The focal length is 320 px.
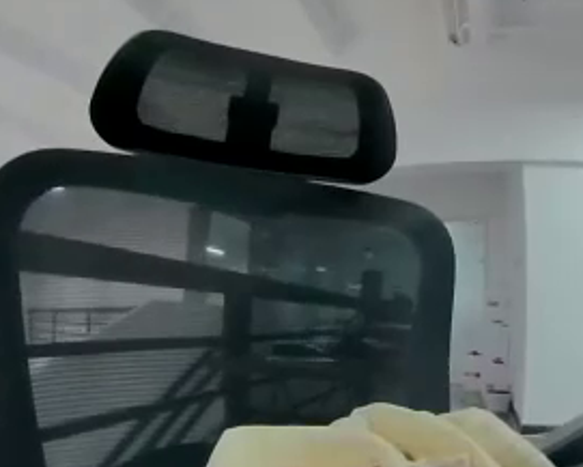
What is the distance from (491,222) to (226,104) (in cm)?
419.2

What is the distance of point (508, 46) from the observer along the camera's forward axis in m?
2.350

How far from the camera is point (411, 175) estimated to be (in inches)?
108.43

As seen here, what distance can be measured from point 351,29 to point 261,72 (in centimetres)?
315.5

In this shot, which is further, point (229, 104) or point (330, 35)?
point (330, 35)

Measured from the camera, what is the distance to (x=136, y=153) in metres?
0.381

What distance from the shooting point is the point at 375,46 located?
3.047 m

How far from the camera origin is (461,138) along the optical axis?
238.7 cm

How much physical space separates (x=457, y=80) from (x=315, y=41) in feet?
4.871

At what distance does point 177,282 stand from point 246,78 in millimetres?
277

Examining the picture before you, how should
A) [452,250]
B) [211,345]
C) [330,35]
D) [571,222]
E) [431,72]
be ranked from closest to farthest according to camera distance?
1. [211,345]
2. [452,250]
3. [571,222]
4. [431,72]
5. [330,35]

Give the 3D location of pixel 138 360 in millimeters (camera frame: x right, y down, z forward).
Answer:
(-151, 111, 299)

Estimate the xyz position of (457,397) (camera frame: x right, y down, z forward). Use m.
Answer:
(1.758, 1.773, 2.897)

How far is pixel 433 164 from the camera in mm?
2489

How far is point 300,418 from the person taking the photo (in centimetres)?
30.9

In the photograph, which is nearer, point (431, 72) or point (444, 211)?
point (431, 72)

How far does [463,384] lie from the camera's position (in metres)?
3.213

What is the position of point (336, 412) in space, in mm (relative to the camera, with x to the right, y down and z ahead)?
(40, 191, 314)

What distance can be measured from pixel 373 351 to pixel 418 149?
2.547 metres

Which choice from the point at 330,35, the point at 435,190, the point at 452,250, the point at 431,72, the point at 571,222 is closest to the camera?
the point at 452,250

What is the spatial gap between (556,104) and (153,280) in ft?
9.729

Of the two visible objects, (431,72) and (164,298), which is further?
(431,72)

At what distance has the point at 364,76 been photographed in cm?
43.8
